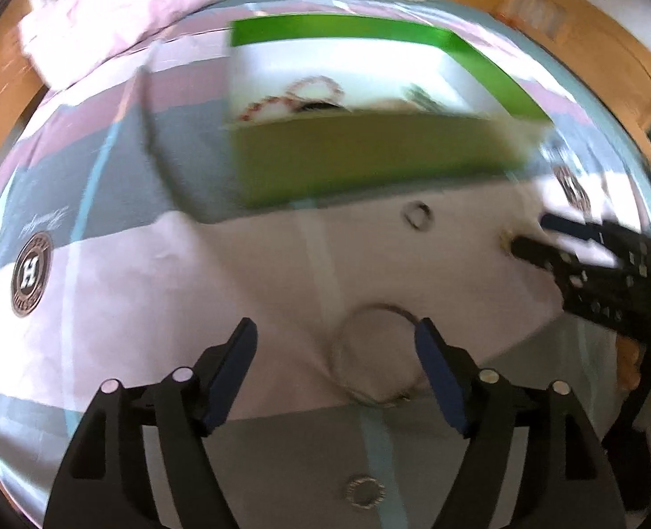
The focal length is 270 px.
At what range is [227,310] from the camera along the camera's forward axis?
0.494 ft

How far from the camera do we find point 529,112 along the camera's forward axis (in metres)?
0.183

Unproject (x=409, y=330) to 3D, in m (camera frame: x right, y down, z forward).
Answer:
(0.050, 0.040, 0.155)

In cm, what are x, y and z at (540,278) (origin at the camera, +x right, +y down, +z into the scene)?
(18.0, 1.4, 17.7)

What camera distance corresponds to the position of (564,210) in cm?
21.5

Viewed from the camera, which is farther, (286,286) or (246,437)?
(286,286)

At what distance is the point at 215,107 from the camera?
0.222 metres

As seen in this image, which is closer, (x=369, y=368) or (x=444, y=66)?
(x=369, y=368)

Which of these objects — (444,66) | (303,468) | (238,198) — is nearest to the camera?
(303,468)

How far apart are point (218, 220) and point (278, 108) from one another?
0.128 metres

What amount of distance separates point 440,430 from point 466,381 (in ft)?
0.297

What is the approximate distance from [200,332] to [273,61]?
28.7 centimetres

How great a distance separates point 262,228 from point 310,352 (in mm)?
84

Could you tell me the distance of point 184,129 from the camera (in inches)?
8.17

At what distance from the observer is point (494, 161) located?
7.75 inches

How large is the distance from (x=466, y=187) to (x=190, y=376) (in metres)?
0.233

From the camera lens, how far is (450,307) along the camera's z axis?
163mm

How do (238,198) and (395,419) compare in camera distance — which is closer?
(395,419)

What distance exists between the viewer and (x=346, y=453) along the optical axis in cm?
12.3

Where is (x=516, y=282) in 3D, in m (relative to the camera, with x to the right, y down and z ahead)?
(0.147, 0.016, 0.174)

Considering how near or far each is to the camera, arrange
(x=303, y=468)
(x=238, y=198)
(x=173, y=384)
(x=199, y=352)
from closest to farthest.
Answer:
(x=173, y=384) < (x=303, y=468) < (x=199, y=352) < (x=238, y=198)

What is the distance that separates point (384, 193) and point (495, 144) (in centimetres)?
10.5

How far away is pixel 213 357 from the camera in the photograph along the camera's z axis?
84mm
